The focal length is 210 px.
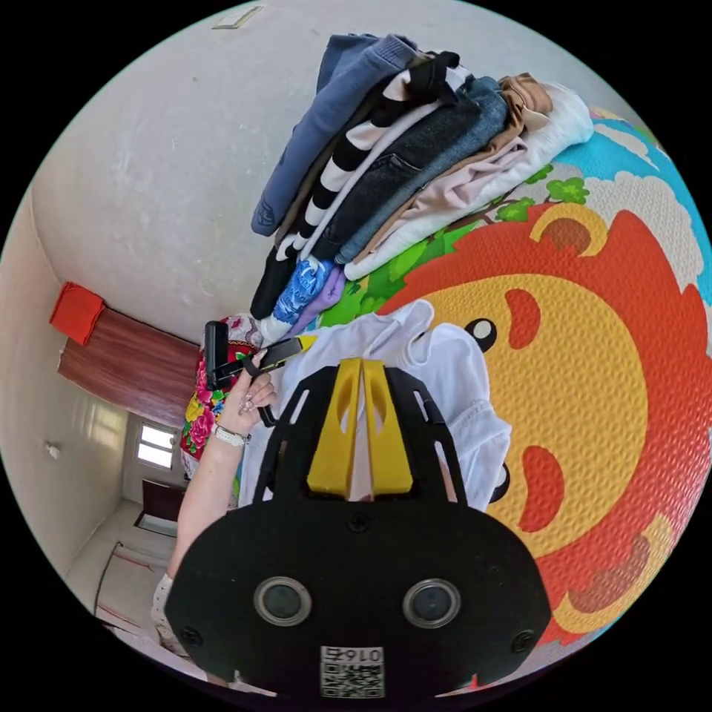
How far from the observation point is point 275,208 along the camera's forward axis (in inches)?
15.01

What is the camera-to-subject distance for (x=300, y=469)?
6.3 cm

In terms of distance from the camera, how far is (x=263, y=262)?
112.7cm

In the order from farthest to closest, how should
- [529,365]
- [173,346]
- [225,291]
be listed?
[173,346] → [225,291] → [529,365]

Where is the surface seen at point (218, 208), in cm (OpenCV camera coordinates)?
(-72.9, -81.1, 75.6)

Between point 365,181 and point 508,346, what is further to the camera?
point 365,181

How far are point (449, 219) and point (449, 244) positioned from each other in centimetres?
5.5

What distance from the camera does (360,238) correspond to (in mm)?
432

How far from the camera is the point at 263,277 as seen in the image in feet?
2.861

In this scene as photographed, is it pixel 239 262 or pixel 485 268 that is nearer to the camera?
pixel 485 268

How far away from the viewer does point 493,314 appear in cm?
21.3

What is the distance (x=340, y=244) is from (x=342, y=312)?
0.621 ft

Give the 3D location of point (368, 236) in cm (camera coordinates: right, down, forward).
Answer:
(2.5, -28.9, 42.4)

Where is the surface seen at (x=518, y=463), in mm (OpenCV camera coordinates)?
(145, 90, 141)

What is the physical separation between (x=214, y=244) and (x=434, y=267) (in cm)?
131.8

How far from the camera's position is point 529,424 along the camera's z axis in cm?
14.5

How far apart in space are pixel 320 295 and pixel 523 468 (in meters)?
0.600

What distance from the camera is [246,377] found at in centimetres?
29.7

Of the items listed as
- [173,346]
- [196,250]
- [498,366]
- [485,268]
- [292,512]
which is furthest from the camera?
[173,346]

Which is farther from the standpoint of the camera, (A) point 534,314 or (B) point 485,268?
(B) point 485,268

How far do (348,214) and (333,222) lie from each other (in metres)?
0.045

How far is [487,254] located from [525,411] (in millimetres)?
224

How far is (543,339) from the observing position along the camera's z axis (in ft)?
0.511
